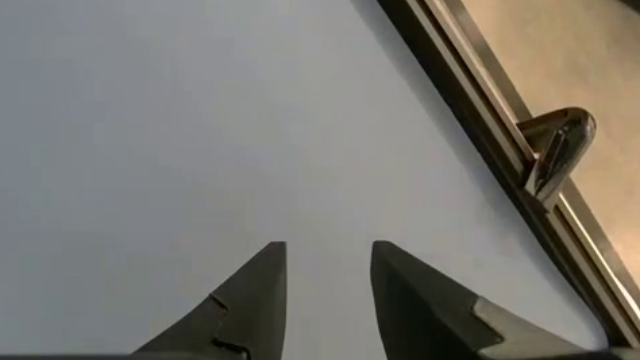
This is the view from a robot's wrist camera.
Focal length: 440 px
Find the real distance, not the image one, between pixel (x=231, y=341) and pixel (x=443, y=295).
3.9 centimetres
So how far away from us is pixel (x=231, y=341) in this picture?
5.9 centimetres
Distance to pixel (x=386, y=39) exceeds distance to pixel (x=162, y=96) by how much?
6.6 centimetres
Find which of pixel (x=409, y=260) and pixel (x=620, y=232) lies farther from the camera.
Pixel (x=620, y=232)
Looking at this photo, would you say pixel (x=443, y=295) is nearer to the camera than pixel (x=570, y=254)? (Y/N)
Y
